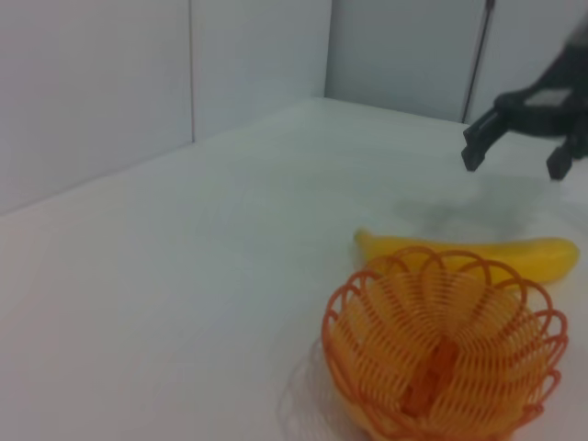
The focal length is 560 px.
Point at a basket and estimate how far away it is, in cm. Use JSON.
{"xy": [439, 354], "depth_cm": 35.3}
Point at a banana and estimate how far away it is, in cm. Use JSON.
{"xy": [542, 261], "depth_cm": 44.4}
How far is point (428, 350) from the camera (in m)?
0.35
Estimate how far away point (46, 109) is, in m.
0.52
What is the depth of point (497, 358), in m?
0.35
